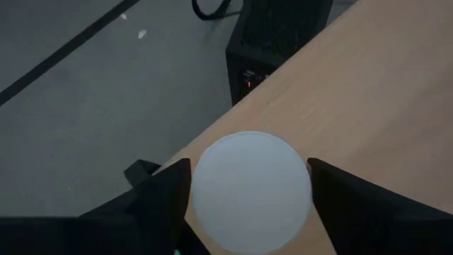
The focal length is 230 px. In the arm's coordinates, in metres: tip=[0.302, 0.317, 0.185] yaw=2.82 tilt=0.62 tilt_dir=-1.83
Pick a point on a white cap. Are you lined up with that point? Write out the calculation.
White cap: at (251, 188)
Where the gripper would land, going straight down: (249, 169)
Offset right in the image ≈ -0.001 m
Offset up in the image ≈ -0.009 m
Image right, in the arm's axes = (cos(yaw), sin(yaw)) = (cos(2.82), sin(2.82)) = (-0.949, 0.316)
Image up, in the arm's axes = (-sin(yaw), cos(yaw)) = (-0.316, -0.949)
Move = offset right · image right + offset up · image up = -0.001 · (-0.949, 0.316) + (-0.009) · (-0.316, -0.949) = (0.004, 0.008) m
New position = tip + move = (0.302, 0.317) + (0.004, 0.008) = (0.306, 0.325) m
Length of the move = √(0.004² + 0.008²) = 0.009 m
Lined up (within 0.02 m)? 0.009 < 0.02, so yes
